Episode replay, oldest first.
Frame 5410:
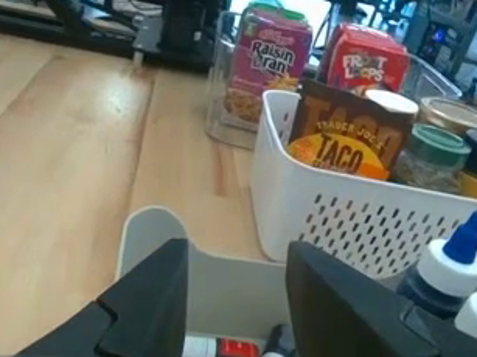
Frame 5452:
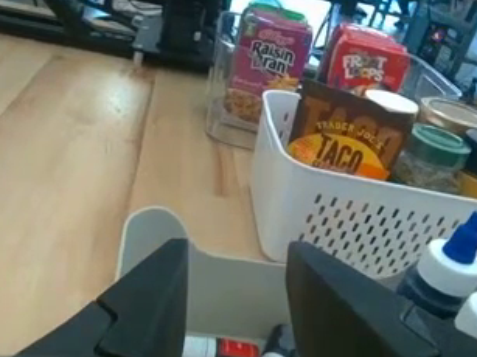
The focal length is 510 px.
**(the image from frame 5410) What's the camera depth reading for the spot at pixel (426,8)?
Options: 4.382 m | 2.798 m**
4.382 m

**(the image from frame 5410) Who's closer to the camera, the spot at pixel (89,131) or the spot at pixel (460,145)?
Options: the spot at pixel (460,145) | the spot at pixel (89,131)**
the spot at pixel (460,145)

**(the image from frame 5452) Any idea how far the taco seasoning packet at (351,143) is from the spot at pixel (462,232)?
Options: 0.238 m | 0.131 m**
0.131 m

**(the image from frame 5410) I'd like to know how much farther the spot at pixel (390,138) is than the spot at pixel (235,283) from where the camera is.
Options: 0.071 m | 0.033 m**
0.071 m

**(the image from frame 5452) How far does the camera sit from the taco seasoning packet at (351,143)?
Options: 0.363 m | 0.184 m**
0.363 m

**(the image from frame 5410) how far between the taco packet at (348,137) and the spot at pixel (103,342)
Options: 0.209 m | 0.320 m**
0.320 m

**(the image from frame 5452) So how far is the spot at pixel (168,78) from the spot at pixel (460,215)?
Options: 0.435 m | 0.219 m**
0.435 m

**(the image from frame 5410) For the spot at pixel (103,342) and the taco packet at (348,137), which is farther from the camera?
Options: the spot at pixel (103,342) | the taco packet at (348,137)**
the taco packet at (348,137)

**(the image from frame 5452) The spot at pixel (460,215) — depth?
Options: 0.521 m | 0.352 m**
0.352 m

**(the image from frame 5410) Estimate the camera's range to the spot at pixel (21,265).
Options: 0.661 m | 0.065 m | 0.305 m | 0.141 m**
0.305 m

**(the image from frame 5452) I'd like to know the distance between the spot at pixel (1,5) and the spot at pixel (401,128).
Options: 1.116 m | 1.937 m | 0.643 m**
0.643 m

